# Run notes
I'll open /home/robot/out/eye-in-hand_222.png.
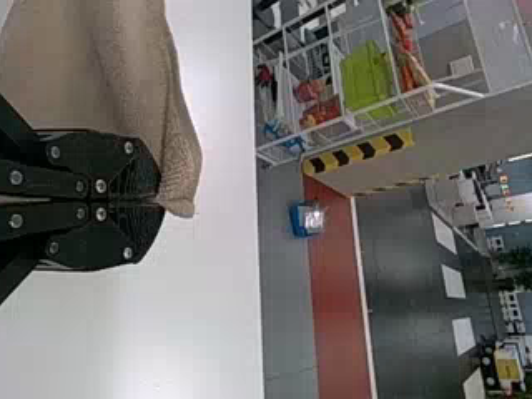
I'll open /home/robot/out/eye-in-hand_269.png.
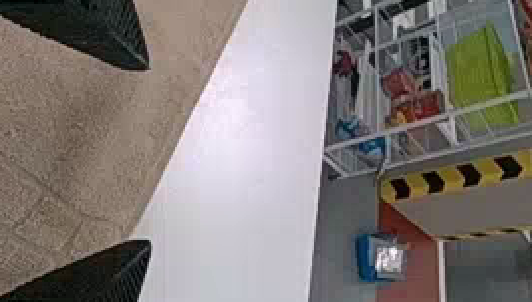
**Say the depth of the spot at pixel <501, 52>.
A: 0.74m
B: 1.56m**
B

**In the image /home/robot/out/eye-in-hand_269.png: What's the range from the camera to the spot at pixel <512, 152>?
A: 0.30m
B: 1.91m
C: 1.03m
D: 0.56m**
B

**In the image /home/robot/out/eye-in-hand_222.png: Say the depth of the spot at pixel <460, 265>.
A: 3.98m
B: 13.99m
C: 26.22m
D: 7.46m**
D

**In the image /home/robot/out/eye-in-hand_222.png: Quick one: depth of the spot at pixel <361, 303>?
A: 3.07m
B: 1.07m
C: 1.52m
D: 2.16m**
A

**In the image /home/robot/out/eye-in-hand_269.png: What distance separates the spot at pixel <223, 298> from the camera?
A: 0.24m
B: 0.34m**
B

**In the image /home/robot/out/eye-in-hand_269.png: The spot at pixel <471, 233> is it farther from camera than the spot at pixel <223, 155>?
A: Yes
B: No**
A

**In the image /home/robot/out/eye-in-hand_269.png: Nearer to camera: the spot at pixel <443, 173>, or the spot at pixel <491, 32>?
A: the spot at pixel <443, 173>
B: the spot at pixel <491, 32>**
B

